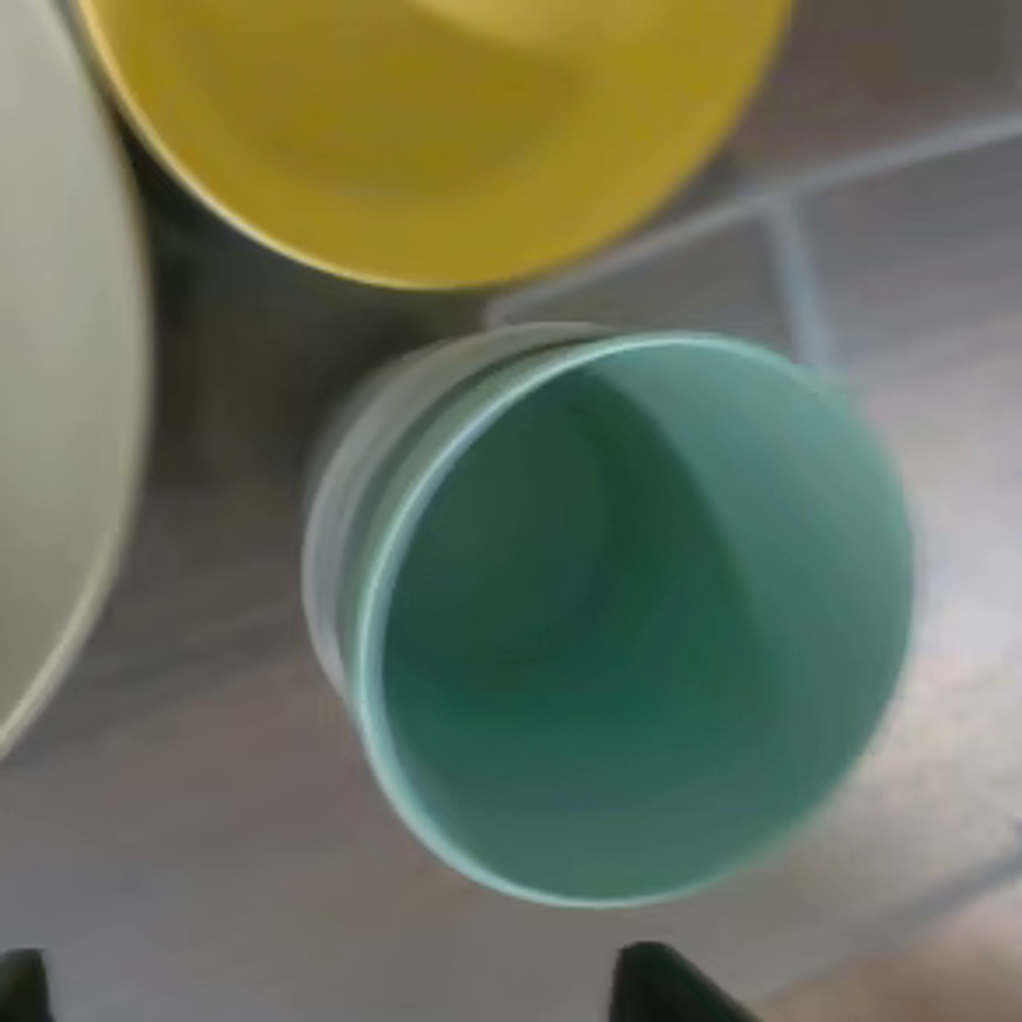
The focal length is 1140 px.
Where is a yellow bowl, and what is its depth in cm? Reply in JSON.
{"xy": [432, 124], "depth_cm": 22.1}
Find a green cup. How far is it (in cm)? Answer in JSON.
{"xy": [610, 617], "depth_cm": 22.3}
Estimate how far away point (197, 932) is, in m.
0.298
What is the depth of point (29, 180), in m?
0.192
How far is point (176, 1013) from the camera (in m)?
0.304
